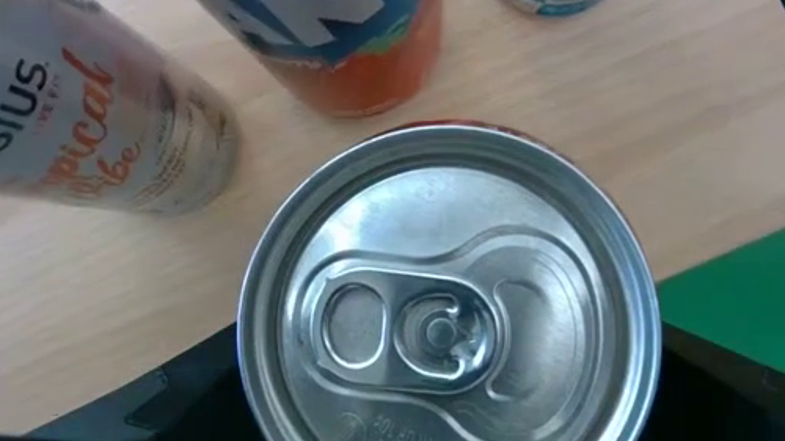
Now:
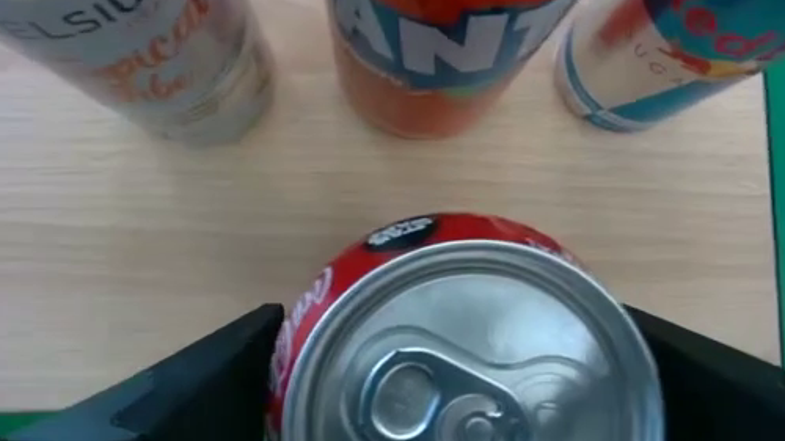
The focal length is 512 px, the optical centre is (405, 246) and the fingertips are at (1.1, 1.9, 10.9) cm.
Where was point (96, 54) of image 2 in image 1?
[30, 164]
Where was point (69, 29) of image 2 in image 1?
out of view
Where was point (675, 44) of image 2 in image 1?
out of view
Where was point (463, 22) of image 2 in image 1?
out of view
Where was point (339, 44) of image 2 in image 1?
[258, 56]
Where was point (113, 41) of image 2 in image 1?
[36, 145]
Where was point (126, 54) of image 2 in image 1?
[56, 152]
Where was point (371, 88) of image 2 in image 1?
[308, 83]
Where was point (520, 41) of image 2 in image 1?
out of view
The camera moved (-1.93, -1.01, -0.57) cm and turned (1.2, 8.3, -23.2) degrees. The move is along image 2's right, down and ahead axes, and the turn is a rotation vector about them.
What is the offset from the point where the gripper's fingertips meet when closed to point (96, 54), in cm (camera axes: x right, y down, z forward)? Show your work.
In image 1: (30, 164)
Lens distortion: small
Without the rotation = (30, 164) rotated by (-1.2, -8.3, 23.2) degrees = (-22, -7)
Shift in x = -22 - 96 = -118 px
Pixels from centre = -22 - 405 = -427 px
Depth = (focal length * move right - pixels from centre * move ahead) / shift = (512 * (-1.93) - (-427) * (-0.57)) / (-118) = (-988.16 - 243.39) / (-118) = -1231.55 / (-118) = 10.4 cm
Right of the camera ~ -6.4 cm
Down from the camera ~ -4.0 cm
From the fingertips = (right, down, depth) - fingertips = (-6.4, -4.0, 10.4) - (1.1, 1.9, 10.9) = (-7.5, -5.9, -0.5) cm
Is that point where the fingertips would close? no
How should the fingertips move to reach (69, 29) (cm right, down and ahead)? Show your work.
In image 1: out of view, so can't triangulate
Depth ~ 9.4 cm
Right of the camera = (x - centre x) * depth / focal length = (69 - 405) * 9.4 / 512 = -6.2 cm
Down from the camera = (y - centre y) * depth / focal length = (29 - 246) * 9.4 / 512 = -4.0 cm
From the fingertips = (right, down, depth) - fingertips = (-6.2, -4.0, 9.4) - (1.1, 1.9, 10.9) = (-7.3, -5.9, -1.5) cm
Is that point where the fingertips would close? no
